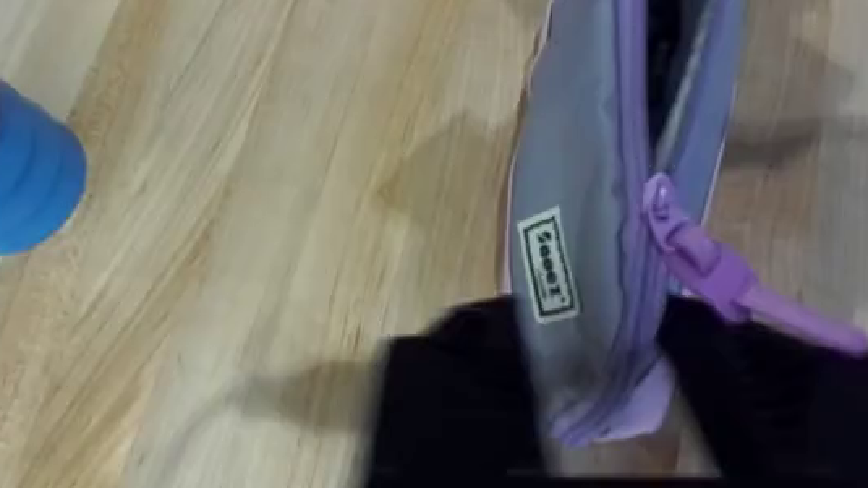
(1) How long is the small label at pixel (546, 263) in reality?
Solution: The object referred to as the small label at pixel (546, 263) is roughly 4.0 centimetres long.
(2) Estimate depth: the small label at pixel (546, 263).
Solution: The camera's distance to the small label at pixel (546, 263) comes out to 21.7 centimetres.
